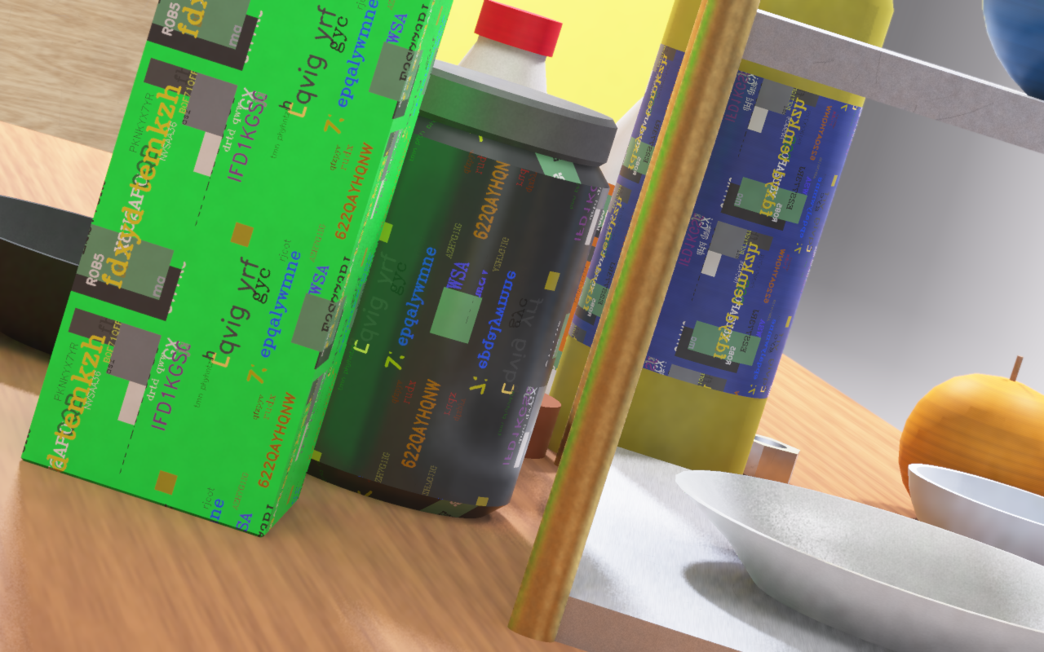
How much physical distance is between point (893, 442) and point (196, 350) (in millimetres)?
739

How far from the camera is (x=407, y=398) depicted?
103.3cm

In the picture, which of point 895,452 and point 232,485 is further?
point 895,452

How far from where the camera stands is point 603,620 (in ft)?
3.003

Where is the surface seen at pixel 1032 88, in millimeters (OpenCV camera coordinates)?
(152, -71, 1044)

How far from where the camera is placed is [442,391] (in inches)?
40.71

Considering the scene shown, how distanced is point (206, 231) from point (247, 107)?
0.034m

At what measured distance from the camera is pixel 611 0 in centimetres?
321.4

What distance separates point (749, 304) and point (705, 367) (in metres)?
0.027

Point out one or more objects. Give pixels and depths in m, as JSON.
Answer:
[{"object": "jar", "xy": [466, 297], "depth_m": 1.030}]

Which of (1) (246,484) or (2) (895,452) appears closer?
(1) (246,484)

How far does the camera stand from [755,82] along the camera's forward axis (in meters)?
1.221

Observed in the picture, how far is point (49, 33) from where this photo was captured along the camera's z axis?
15.492 feet

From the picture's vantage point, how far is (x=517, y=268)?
3.393ft

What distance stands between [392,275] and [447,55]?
85.53 inches

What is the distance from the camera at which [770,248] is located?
123.3cm

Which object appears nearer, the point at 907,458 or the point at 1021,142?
the point at 1021,142

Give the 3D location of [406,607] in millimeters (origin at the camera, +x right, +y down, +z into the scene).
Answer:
(-30, 72, 900)
